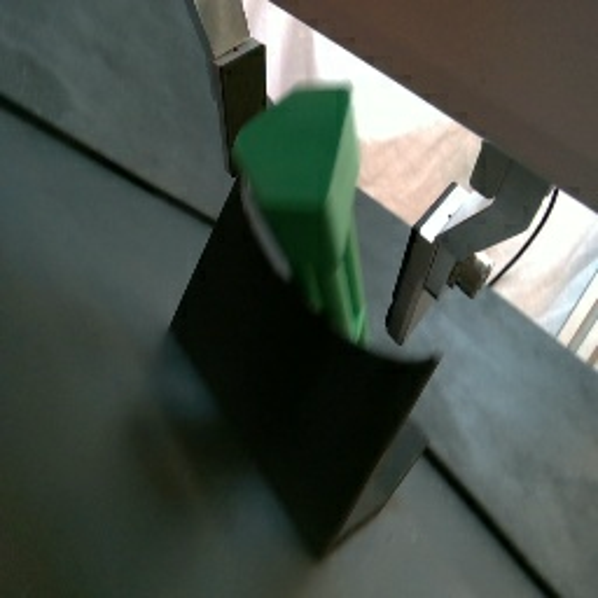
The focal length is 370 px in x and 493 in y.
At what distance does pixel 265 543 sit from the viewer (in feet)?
0.43

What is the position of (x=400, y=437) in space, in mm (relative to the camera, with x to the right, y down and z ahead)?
(66, 62, 221)

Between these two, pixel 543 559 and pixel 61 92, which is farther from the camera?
pixel 61 92

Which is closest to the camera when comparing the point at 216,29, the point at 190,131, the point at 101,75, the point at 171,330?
the point at 216,29

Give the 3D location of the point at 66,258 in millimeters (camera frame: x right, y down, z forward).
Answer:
(-114, -16, 184)

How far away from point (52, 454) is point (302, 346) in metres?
0.09

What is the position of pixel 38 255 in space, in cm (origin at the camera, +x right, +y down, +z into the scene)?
(-11.9, -1.6, 16.9)

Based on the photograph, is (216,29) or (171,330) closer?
(216,29)

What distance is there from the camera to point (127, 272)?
0.716 ft

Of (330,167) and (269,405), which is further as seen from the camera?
(269,405)

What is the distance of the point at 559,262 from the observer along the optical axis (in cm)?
49.2

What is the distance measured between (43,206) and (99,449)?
147 millimetres

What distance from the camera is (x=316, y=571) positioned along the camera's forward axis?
136mm

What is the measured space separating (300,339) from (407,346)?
0.874ft

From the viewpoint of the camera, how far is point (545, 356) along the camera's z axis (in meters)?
0.39

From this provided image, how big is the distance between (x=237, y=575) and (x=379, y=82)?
0.67 m

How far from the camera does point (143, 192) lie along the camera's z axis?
37.7cm

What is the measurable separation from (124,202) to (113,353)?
0.639ft

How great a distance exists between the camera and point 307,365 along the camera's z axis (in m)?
0.15

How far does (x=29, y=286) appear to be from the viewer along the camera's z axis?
14.9 centimetres

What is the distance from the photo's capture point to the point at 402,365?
0.437ft

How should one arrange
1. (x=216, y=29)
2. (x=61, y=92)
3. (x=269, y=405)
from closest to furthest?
(x=216, y=29)
(x=269, y=405)
(x=61, y=92)

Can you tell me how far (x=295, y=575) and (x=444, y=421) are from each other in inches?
10.32
